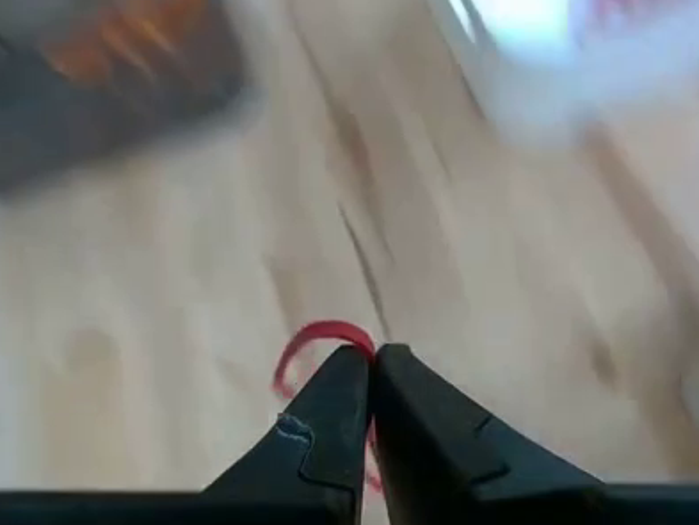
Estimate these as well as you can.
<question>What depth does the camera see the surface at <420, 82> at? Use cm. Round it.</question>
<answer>It's 30 centimeters away.</answer>
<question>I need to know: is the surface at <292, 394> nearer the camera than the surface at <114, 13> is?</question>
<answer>Yes</answer>
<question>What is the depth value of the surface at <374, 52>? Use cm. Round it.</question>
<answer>Close to 32 centimeters.</answer>
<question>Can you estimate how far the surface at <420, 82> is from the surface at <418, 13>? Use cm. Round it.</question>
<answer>Straight line: 4 centimeters.</answer>
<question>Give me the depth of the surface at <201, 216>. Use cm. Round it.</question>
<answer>Estimated at 30 centimeters.</answer>
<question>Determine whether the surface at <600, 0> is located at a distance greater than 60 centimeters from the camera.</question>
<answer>No</answer>
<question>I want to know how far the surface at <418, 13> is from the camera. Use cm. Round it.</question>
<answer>The camera is 32 centimeters from the surface at <418, 13>.</answer>
